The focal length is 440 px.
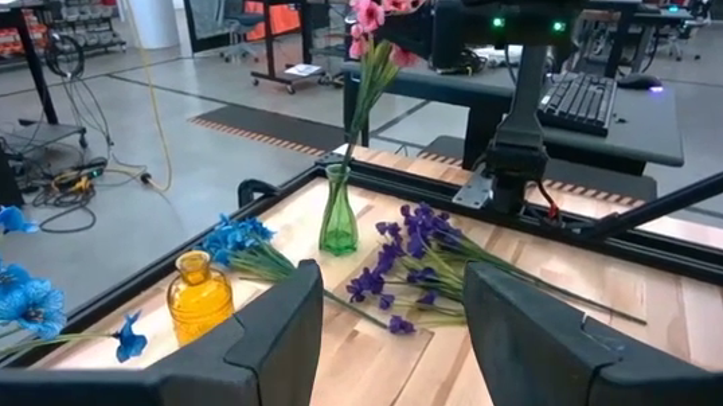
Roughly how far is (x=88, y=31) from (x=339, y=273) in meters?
6.495

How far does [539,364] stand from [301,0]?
14.827ft

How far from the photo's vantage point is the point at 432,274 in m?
0.579

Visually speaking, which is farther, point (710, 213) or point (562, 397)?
point (710, 213)

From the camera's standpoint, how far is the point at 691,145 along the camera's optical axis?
315.6cm

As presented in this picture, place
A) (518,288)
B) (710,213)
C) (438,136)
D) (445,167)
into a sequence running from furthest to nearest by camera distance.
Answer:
(438,136) → (710,213) → (445,167) → (518,288)

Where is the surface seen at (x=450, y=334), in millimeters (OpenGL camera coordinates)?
(106, -156, -519)

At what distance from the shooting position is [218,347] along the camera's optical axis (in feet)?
0.208

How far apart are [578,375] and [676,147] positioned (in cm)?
104.4

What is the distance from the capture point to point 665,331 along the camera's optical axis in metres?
0.530

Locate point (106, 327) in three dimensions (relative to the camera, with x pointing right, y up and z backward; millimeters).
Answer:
(-307, -150, -516)

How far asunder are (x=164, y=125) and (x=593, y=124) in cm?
339.2

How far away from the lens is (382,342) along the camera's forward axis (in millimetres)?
507

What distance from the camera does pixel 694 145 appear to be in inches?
124.25

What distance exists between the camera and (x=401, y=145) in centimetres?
324.7

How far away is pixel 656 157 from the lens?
0.860 metres

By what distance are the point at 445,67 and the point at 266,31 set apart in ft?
14.208

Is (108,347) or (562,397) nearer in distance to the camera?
(562,397)

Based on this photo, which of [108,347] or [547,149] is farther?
[547,149]

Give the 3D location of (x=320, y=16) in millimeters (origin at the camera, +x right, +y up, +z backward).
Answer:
(-467, 2105, -4903)

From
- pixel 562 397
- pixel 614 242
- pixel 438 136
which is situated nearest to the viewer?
pixel 562 397

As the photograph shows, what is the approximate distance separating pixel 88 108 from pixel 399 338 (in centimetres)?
419.2

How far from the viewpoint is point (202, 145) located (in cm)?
320.9
